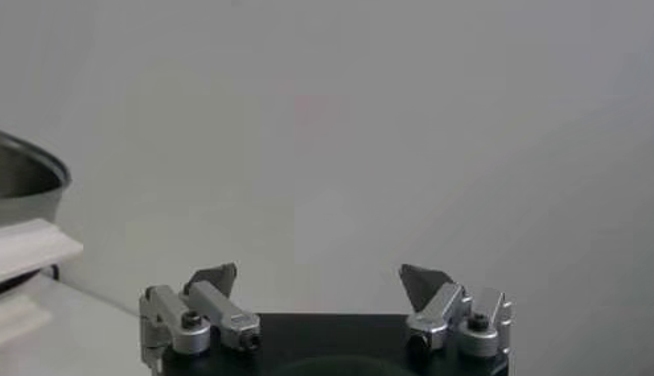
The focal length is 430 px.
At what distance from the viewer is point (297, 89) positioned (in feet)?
1.88

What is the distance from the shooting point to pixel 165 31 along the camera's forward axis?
1.900ft

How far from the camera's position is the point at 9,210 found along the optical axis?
276mm

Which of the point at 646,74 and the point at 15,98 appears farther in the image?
the point at 15,98

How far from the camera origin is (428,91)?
0.56 m

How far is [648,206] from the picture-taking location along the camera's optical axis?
54.4 cm

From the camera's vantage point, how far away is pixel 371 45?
556 mm

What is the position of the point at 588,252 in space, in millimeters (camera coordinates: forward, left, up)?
(558, -323, -80)

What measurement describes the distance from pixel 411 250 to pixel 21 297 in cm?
43.1

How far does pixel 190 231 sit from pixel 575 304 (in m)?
0.51

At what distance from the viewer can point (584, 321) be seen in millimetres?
569

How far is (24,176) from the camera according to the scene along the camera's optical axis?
0.41 m

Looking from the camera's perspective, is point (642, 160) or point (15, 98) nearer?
point (642, 160)

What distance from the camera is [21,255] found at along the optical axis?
268 millimetres

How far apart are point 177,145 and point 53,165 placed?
7.93 inches

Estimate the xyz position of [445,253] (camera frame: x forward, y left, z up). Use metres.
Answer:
(0.576, -0.153, -0.085)

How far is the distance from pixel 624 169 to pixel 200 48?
0.56 meters

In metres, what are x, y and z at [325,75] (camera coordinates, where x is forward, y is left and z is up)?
(0.566, 0.003, 0.148)

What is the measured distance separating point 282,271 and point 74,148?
0.35m
